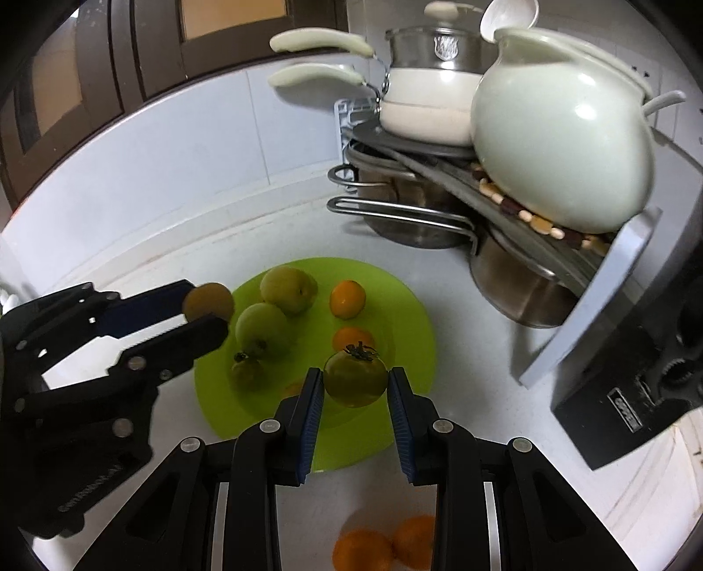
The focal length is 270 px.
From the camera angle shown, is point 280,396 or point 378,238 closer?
point 280,396

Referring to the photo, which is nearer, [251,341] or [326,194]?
[251,341]

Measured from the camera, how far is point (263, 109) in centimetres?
30.7

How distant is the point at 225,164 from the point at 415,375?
39.3cm

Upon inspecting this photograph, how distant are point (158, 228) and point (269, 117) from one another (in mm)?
252

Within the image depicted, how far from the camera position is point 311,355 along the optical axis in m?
0.24

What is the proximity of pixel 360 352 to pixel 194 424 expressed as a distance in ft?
0.63

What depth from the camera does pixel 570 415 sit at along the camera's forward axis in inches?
6.32

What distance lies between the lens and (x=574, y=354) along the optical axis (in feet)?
0.71

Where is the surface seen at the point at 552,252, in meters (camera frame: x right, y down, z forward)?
(0.122, -0.030, 0.134)

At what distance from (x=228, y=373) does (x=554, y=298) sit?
1.019 ft

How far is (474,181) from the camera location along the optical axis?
19.4cm

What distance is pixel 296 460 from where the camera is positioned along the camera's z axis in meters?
0.07

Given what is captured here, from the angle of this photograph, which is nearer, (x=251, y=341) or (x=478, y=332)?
(x=251, y=341)

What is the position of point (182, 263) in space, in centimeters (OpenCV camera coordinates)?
(-27.0, -6.0, 35.6)

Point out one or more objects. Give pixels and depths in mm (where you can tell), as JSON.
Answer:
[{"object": "lime-green plate", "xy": [409, 325], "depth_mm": 239}, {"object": "black appliance", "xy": [633, 374]}, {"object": "large white jar", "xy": [563, 145], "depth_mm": 97}, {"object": "small green tomato", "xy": [246, 371], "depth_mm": 205}]

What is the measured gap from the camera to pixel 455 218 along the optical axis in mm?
268

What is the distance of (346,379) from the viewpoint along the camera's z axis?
11.0 cm
